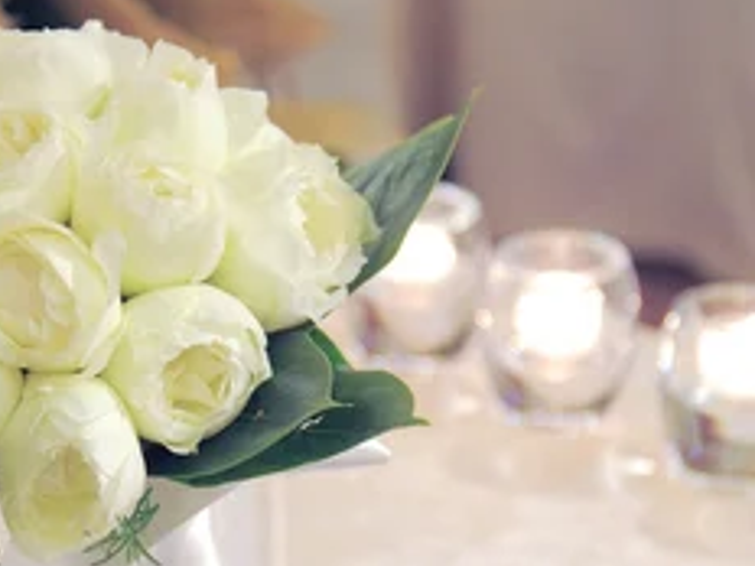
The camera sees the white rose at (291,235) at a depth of 1.5 m.
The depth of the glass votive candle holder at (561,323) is 2.2 m.
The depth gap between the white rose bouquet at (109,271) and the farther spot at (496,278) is 0.8 m.
